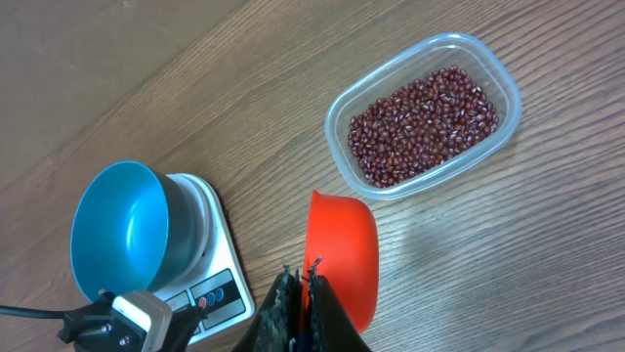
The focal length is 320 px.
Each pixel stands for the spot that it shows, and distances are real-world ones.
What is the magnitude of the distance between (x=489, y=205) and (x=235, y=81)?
36.8 centimetres

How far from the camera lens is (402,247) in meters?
0.328

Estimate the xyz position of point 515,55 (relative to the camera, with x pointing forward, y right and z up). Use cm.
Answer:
(32.0, 20.9, 12.1)

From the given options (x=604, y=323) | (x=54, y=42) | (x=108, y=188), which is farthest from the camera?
(x=54, y=42)

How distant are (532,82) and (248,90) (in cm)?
34.2

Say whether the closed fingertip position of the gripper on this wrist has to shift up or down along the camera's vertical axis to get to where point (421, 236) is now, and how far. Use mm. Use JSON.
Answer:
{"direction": "down", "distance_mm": 28}

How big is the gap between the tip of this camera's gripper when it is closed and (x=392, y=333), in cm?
26.8

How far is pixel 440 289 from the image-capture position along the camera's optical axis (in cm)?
30.6

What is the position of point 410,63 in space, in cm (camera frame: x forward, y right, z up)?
(29.8, 9.5, 10.5)

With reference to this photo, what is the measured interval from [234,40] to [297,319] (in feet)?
1.609

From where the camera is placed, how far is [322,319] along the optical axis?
0.216 ft

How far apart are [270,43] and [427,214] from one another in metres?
0.319

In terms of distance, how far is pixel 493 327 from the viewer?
0.929 ft

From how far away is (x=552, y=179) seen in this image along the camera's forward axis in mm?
286

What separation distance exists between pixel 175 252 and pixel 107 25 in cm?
35.0

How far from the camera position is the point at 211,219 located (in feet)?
1.338

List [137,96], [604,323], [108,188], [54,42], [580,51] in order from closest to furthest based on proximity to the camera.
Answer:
[604,323] → [580,51] → [108,188] → [54,42] → [137,96]

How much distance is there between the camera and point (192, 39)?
1.712 feet

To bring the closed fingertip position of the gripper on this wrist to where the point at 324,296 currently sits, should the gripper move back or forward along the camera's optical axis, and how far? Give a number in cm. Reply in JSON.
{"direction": "back", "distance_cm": 1.9}

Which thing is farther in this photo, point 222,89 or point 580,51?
point 222,89

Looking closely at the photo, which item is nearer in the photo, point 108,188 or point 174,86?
point 108,188

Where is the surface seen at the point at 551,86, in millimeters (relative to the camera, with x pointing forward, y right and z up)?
(301, 232, 84)

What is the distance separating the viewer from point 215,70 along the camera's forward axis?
19.35 inches

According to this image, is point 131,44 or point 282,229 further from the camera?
point 131,44

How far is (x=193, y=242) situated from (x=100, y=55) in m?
0.343

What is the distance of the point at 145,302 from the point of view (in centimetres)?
25.3

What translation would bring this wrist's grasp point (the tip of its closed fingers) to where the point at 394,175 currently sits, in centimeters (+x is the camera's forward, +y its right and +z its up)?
(20.7, 8.0, 3.4)
